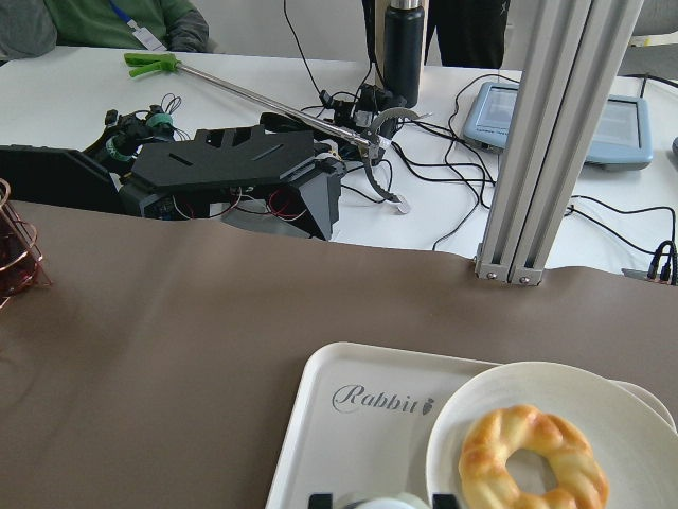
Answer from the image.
- the tray at (350, 423) depth estimate: 0.414 m
- the spot at (652, 344) observed depth: 0.455 m
- measured depth of the spot at (300, 187): 0.618 m
- Distance (the spot at (233, 121), the tray at (350, 423)): 0.726 m
- camera proximity the spot at (456, 85) vs the spot at (603, 367): the spot at (603, 367)
- closer one (the spot at (121, 300), the spot at (233, 121)): the spot at (121, 300)
- the spot at (346, 331) depth estimate: 0.482 m
